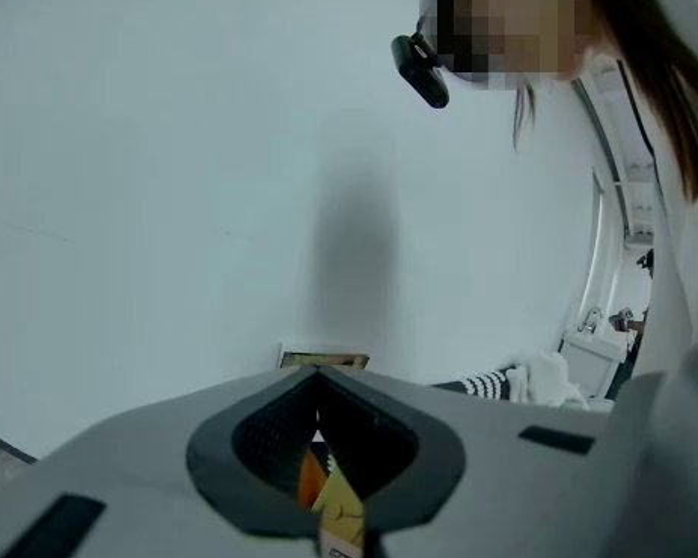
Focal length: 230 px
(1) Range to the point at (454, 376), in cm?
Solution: about 78.9cm
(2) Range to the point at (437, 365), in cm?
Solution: about 73.7cm
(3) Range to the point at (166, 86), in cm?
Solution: about 26.7cm
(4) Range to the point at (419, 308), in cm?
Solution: about 64.1cm
